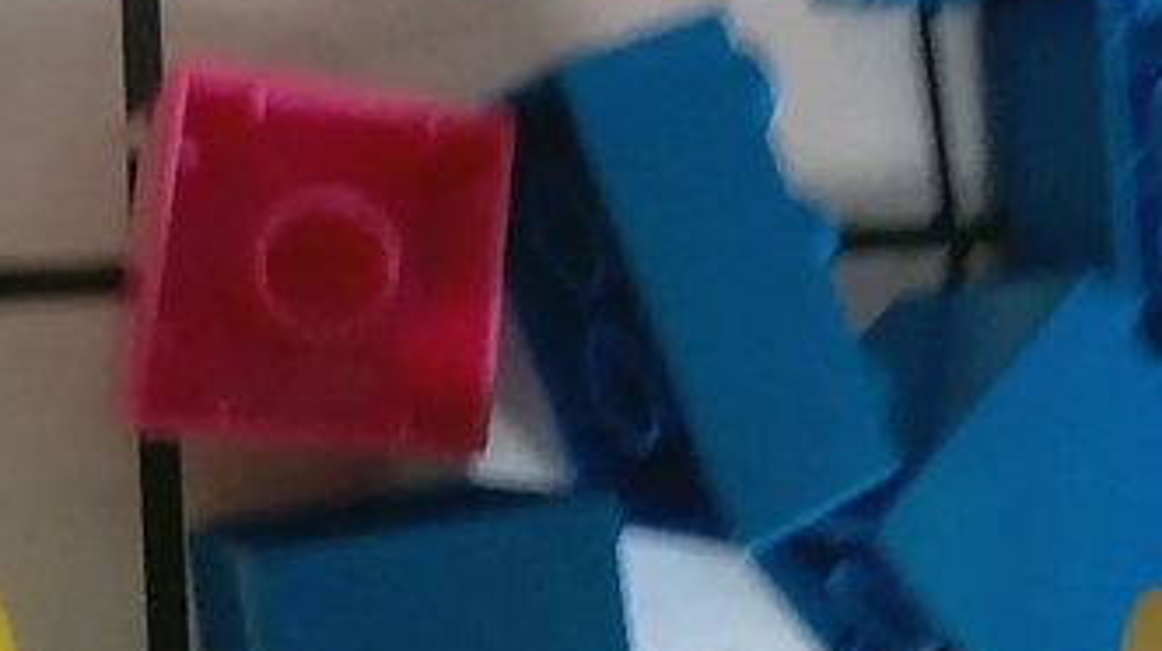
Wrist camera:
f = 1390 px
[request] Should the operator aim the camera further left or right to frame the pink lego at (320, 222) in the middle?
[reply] left
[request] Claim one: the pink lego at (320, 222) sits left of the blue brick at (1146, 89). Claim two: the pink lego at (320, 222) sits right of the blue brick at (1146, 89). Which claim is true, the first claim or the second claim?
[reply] the first claim
